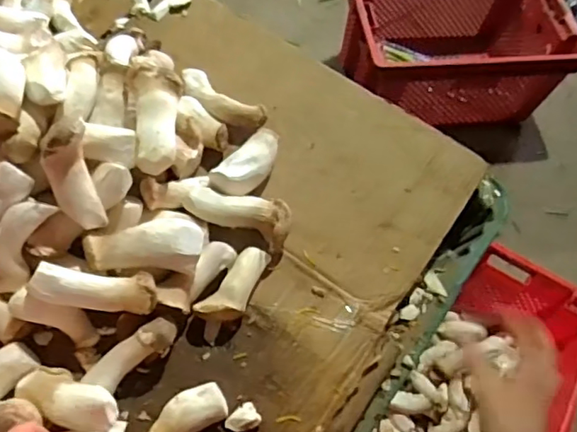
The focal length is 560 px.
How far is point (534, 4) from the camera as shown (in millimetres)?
1664

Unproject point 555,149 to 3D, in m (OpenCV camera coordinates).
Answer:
(0.814, -0.204, 1.744)

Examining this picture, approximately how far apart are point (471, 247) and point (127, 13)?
0.531 metres

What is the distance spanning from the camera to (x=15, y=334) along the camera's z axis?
0.520m

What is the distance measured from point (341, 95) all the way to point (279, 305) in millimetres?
274

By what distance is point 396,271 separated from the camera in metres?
0.606

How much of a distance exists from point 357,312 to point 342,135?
21.5 centimetres

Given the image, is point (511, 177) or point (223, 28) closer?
point (223, 28)

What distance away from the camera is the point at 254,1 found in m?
1.922

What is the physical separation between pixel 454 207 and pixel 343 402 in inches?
10.02

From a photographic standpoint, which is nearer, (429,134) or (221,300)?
(221,300)

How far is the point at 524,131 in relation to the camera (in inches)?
68.10

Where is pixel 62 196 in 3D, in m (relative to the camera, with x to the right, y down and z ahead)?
(-0.208, -0.018, 0.505)

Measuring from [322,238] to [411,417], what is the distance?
0.766 metres

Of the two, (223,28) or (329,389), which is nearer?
(329,389)

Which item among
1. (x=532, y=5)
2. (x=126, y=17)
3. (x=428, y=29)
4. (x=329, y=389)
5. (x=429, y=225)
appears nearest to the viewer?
(x=329, y=389)

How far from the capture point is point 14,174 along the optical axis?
49.8 cm

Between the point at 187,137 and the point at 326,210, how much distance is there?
178 millimetres

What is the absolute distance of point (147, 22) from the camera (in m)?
0.733

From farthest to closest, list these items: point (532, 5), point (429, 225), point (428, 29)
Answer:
point (428, 29) → point (532, 5) → point (429, 225)

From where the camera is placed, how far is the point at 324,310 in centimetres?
57.9

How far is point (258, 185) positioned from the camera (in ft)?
2.051

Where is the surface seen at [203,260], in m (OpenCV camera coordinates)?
(-0.086, 0.045, 0.559)
